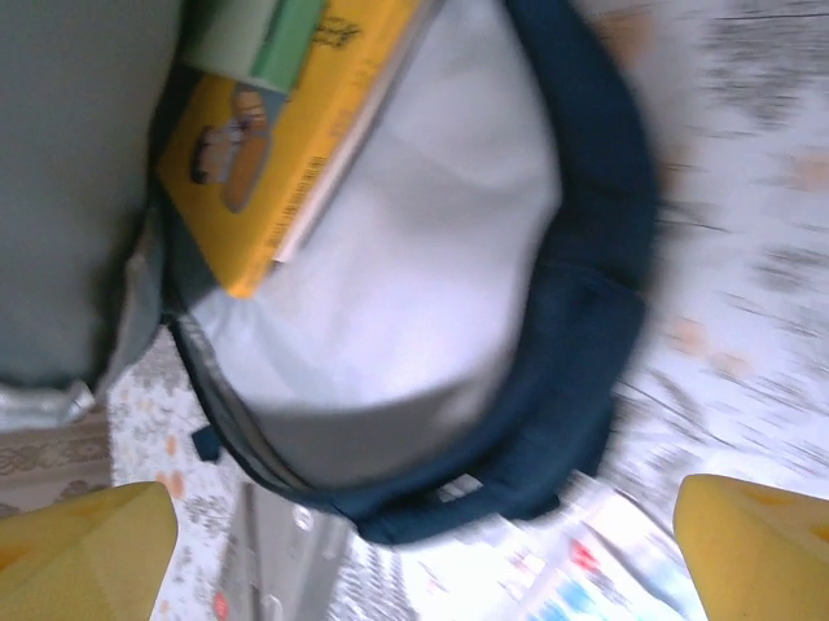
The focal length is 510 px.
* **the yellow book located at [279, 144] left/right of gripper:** Left
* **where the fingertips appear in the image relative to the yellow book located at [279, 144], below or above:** Below
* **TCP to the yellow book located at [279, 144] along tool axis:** 0.221 meters
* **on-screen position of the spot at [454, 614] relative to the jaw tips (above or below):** Below
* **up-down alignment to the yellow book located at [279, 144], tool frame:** Up by 0.037 meters
